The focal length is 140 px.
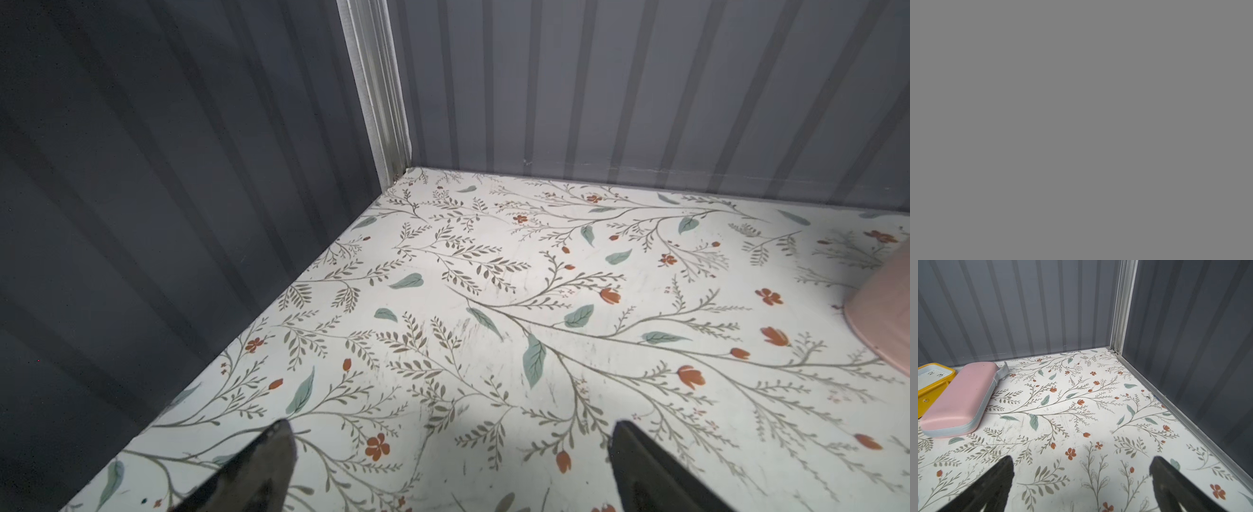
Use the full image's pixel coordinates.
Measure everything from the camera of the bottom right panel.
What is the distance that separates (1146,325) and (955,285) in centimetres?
50.8

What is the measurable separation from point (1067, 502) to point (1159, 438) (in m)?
0.17

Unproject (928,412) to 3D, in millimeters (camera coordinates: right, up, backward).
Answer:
(-245, -39, -215)

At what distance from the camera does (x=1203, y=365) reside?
0.29 m

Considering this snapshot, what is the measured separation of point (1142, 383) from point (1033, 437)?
282 millimetres

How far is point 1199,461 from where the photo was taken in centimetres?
21.7

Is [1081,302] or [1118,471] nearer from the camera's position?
[1118,471]

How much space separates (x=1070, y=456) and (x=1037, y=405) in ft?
0.41

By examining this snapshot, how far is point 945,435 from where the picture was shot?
221 millimetres

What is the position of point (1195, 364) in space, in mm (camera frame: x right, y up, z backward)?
(235, 43, -304)

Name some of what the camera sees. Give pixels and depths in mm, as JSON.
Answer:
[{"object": "pale pink case", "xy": [961, 399], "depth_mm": 238}]

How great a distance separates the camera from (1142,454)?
0.22 m

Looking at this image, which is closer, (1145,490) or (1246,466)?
(1145,490)

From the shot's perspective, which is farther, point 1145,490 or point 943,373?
point 943,373

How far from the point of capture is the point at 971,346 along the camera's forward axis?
41.6cm

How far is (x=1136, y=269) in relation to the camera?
41.9 centimetres

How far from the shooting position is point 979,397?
0.820 feet

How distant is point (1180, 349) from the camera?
331 mm
